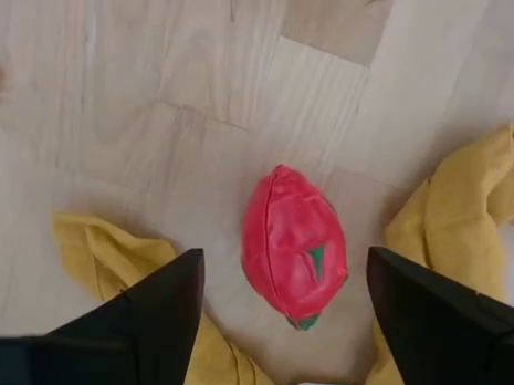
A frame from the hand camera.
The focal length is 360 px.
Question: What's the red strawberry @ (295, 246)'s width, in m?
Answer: 0.055 metres

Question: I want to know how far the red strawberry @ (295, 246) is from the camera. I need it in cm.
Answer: 14.5 centimetres

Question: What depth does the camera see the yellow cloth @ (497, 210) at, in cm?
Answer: 17.3 centimetres

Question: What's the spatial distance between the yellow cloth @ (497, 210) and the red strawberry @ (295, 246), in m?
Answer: 0.107 metres

